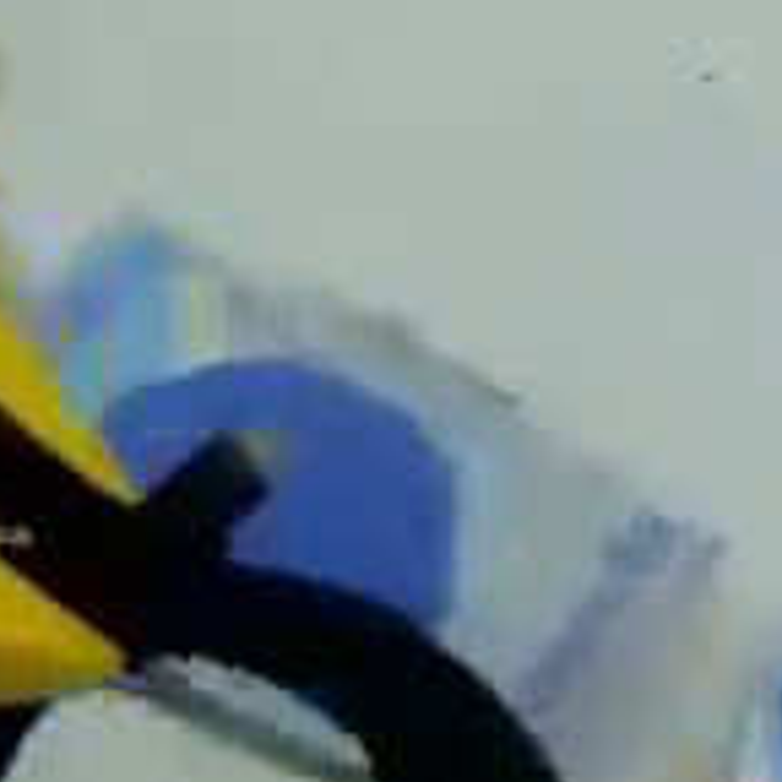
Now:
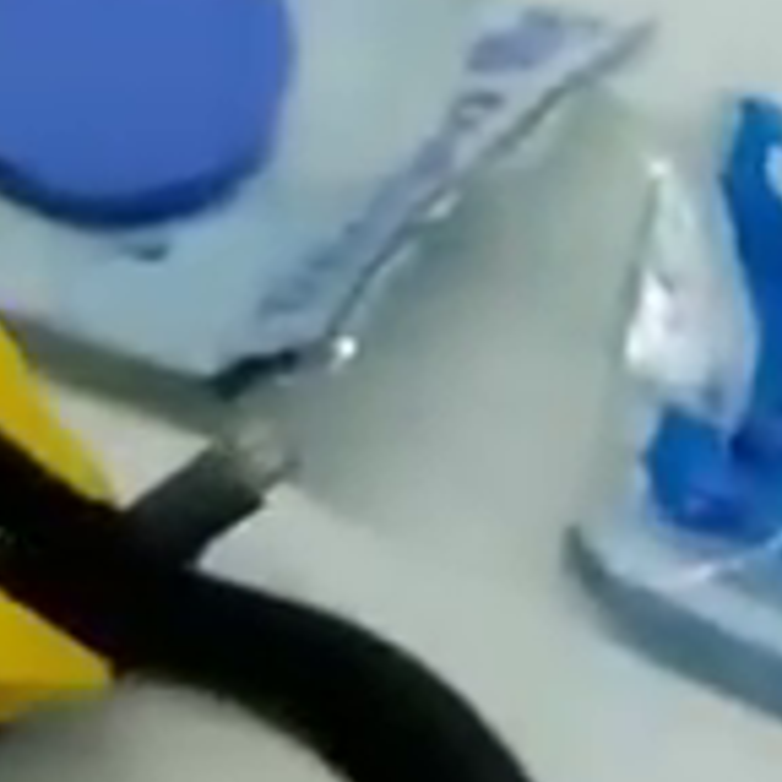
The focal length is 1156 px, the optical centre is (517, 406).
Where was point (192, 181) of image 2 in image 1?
hidden
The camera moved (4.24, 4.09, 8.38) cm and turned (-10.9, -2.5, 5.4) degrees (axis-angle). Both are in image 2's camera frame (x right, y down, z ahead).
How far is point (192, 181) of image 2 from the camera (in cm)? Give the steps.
Match in image 1: hidden, so can't triangulate
Estimated depth ≈ 19.2 cm
